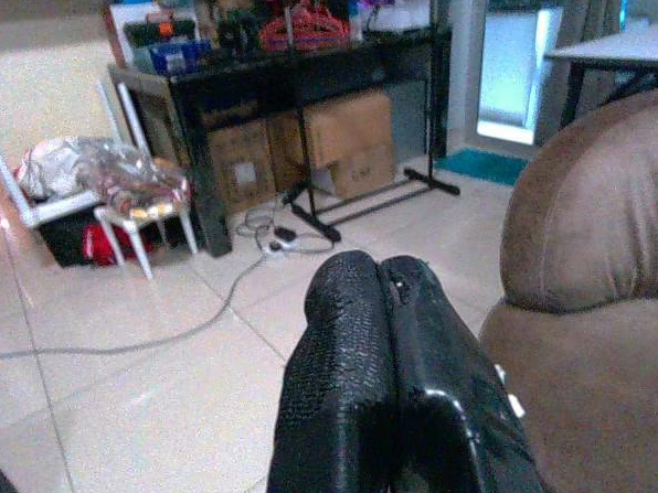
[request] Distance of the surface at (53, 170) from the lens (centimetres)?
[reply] 175.2 centimetres
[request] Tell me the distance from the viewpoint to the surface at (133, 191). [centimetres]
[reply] 156.7 centimetres
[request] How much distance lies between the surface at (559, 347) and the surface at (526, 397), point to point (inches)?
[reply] 4.4 inches
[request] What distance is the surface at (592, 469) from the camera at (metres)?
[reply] 0.546 metres
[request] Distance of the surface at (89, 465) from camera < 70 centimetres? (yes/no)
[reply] no
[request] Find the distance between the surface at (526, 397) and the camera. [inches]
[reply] 25.8 inches
